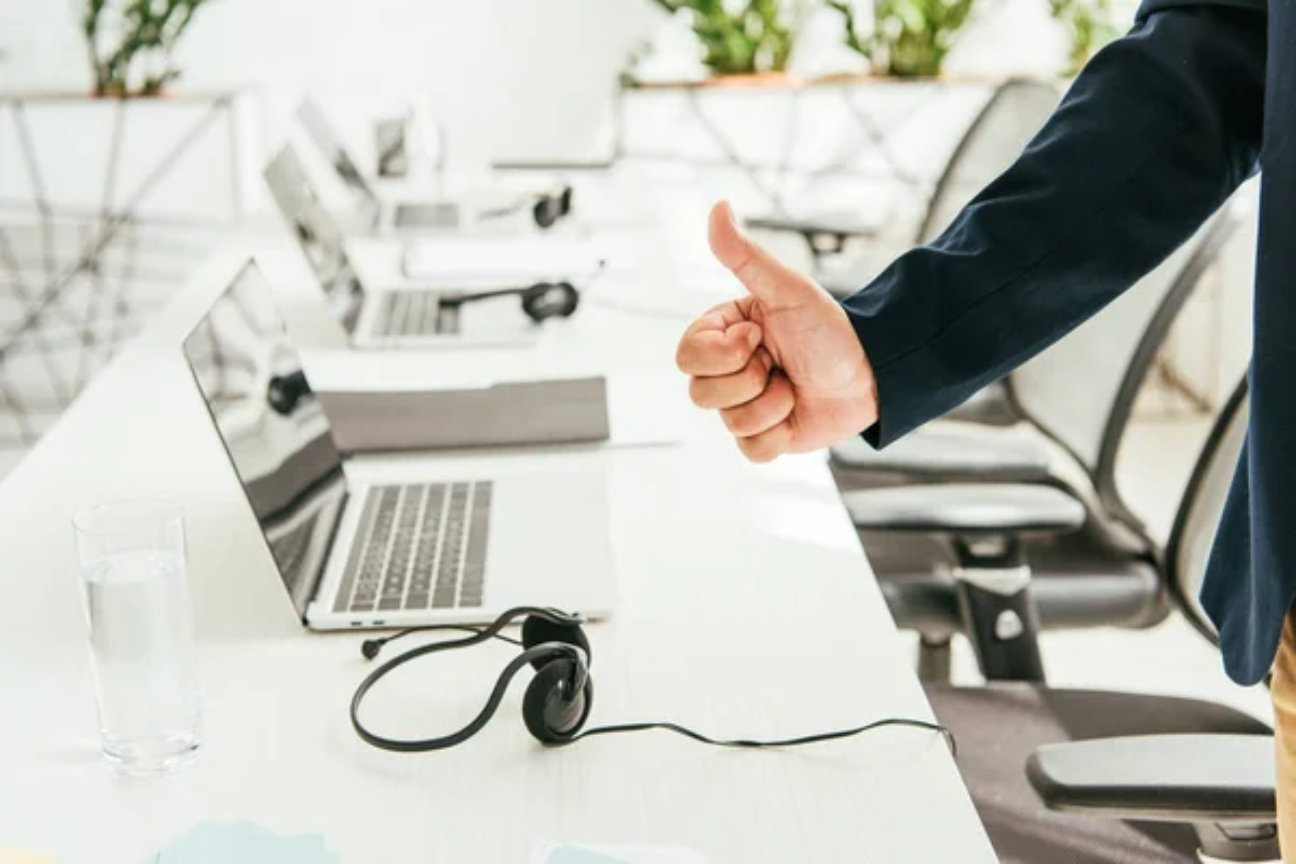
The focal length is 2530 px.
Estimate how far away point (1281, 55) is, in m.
1.58
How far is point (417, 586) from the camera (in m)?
1.83
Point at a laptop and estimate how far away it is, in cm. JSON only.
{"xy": [392, 502], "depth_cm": 202.1}
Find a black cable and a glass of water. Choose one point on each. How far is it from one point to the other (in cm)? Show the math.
Black cable: at (774, 744), depth ≈ 159.7 cm
Glass of water: at (141, 633), depth ≈ 158.1 cm
Difference in the image plane ≈ 40.3 cm
Depth difference = 159.7 - 158.1 = 1.6 cm
Total distance = √(difference in the image plane² + depth difference²) = √(40.3² + 1.6²) = 40.3 cm
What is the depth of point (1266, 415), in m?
1.59
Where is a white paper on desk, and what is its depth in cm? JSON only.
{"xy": [502, 258], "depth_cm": 311.4}
